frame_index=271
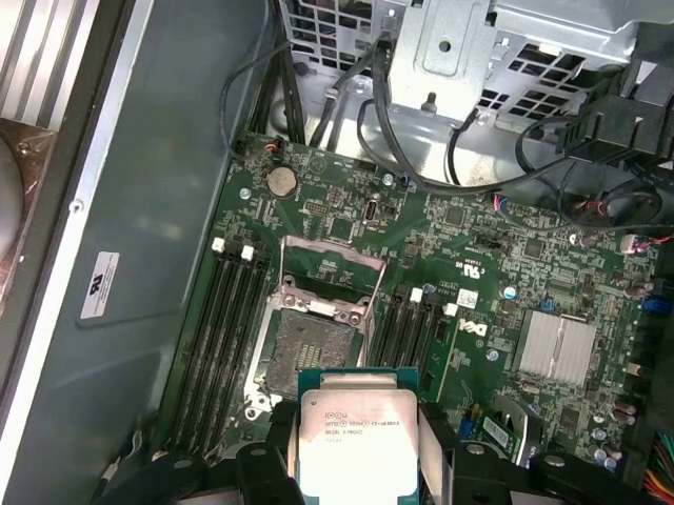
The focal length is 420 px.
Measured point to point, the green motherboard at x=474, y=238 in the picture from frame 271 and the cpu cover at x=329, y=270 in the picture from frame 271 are 10.3 cm apart.
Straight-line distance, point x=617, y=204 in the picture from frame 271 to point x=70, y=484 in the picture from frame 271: 36.9 cm.
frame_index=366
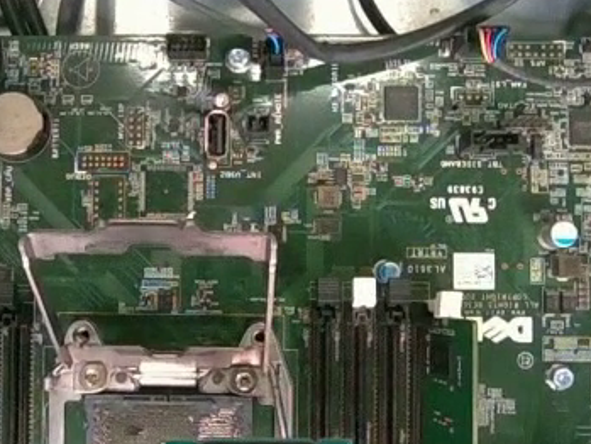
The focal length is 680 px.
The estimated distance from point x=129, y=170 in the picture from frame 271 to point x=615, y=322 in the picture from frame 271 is 30.9 cm.
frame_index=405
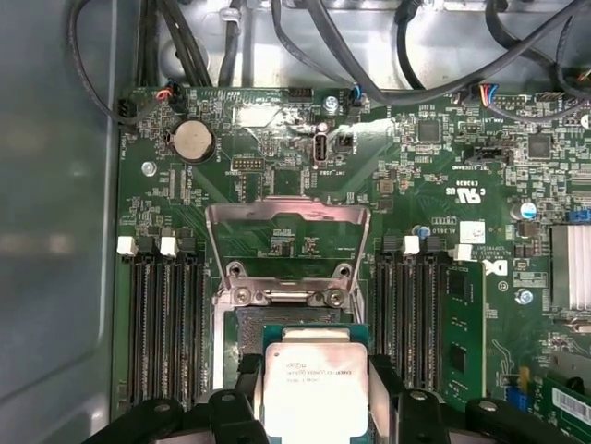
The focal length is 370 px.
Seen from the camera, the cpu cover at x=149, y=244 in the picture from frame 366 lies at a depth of 20.7 cm.
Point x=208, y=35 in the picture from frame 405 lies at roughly 21.1 cm from the camera.
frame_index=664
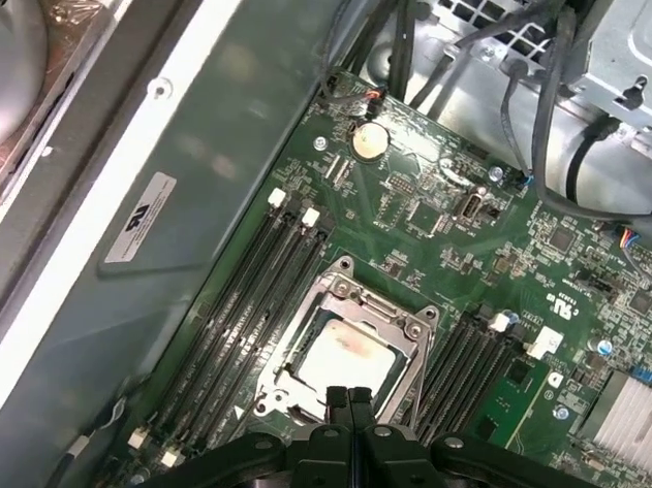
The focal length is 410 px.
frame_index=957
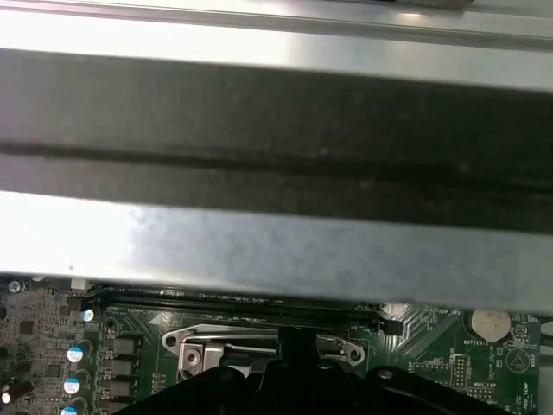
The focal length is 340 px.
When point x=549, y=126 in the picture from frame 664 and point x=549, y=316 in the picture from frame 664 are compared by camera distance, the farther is point x=549, y=316 in the picture from frame 664.
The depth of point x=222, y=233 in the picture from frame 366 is 20.6 cm.
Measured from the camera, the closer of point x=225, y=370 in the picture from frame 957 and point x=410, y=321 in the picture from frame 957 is point x=225, y=370 in the picture from frame 957.
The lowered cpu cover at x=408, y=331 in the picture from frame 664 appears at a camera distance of 22.3 cm.
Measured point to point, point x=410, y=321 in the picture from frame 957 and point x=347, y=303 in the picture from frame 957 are 3.4 cm apart.
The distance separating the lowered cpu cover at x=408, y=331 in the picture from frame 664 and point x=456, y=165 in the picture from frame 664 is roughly 9.7 cm.
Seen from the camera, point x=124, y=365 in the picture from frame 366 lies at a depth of 19.2 cm.
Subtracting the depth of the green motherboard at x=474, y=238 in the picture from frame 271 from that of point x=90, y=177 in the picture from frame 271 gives -14.4 cm.
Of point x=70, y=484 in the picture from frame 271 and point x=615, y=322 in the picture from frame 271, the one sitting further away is point x=615, y=322 in the picture from frame 271.
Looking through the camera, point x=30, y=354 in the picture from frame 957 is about 17.2 cm away.
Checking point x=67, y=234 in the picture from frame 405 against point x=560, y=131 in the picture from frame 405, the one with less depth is point x=67, y=234 in the picture from frame 405.
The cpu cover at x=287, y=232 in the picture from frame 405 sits 18.9 cm from the camera.
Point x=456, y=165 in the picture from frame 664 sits 23.3 cm from the camera.
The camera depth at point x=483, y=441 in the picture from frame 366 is 21.1 cm.
